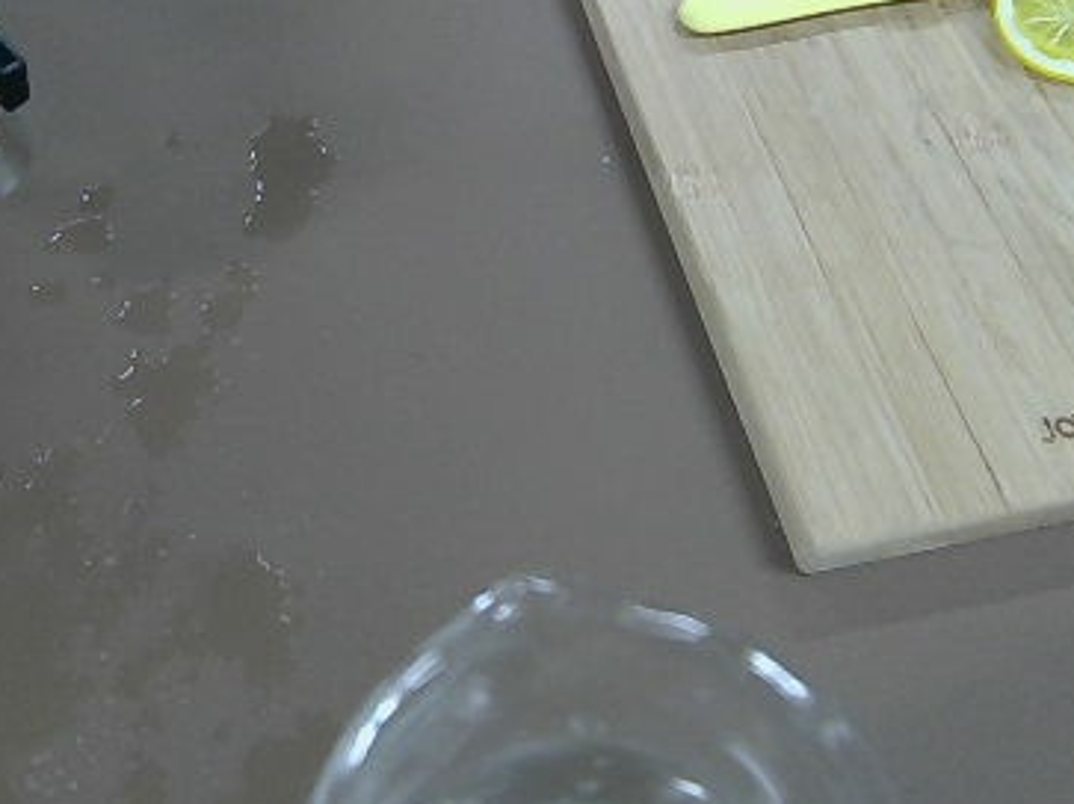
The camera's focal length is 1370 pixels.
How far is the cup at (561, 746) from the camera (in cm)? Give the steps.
Actual span ≈ 14.7 cm
Edges: (338, 746), (862, 746)
Span in the image = 862 - 338 = 524 px
Distance from the camera = focal length * actual span / span in the image = 1370 * 14.7 / 524 = 38.4 cm
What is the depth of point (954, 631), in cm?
40.7
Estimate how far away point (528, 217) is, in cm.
50.7
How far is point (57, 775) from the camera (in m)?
0.38
